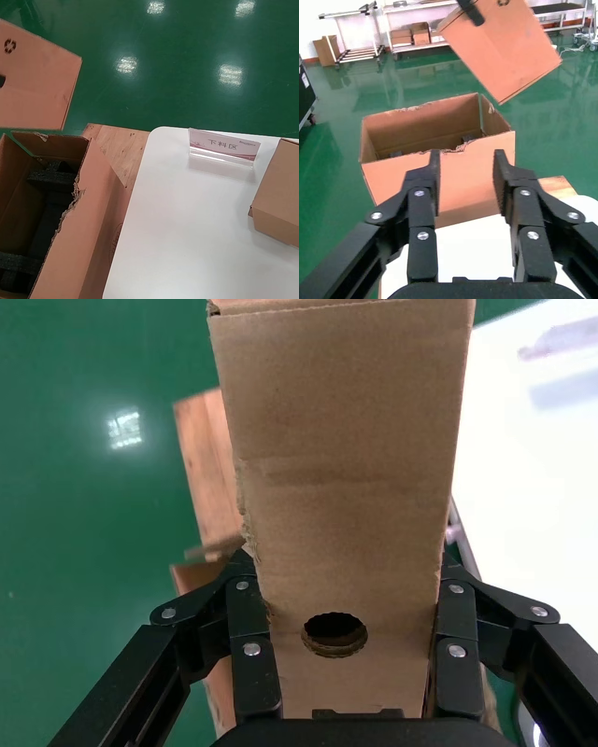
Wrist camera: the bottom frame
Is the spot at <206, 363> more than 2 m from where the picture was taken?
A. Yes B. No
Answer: B.
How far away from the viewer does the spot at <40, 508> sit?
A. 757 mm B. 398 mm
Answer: A.
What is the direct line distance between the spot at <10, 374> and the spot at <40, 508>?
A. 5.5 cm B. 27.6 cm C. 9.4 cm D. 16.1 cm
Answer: B.
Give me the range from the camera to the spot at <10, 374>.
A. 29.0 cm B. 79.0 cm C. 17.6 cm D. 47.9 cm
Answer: B.
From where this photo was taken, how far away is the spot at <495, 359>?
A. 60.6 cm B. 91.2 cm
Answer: A.
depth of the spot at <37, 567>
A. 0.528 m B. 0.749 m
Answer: B.
